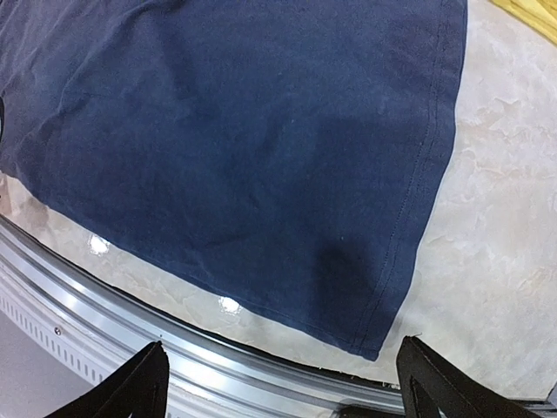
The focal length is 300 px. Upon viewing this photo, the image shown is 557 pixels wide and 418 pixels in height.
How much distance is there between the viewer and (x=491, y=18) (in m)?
0.177

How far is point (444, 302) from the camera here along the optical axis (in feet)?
0.659

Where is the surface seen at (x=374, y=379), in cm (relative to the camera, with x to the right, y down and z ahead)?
(7.9, 14.3, 21.2)

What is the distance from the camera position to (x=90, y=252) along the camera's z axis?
237 mm

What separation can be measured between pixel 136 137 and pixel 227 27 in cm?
11.7

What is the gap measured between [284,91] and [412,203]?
0.123 metres

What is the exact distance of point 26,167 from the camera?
9.56 inches

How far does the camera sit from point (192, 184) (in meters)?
0.216

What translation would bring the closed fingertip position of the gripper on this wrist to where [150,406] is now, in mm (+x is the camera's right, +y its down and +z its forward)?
(-44, 13, -16)

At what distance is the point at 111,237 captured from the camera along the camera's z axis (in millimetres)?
231

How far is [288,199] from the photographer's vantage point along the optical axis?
0.208 metres

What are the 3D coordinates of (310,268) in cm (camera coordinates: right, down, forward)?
(2.2, 4.3, 20.9)

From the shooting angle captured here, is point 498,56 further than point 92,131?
No

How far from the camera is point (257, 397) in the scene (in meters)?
0.226

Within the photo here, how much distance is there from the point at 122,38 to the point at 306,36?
17.0cm

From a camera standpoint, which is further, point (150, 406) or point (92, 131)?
point (92, 131)

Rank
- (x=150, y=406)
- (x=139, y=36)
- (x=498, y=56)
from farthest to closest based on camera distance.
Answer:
(x=139, y=36)
(x=498, y=56)
(x=150, y=406)

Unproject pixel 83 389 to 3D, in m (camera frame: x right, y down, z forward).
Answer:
(-0.235, 0.217, 0.254)

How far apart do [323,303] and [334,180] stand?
0.089m

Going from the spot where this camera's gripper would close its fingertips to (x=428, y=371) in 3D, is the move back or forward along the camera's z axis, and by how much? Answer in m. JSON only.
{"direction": "back", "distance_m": 0.023}

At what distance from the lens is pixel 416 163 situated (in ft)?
0.643

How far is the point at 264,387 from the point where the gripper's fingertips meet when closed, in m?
0.167

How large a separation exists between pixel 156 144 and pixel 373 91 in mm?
171

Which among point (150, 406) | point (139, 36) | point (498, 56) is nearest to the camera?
point (150, 406)

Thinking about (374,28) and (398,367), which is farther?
(374,28)

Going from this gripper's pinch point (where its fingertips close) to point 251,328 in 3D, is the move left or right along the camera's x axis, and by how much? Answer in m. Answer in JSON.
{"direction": "left", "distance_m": 0.024}

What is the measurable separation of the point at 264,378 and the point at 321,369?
4.9 centimetres
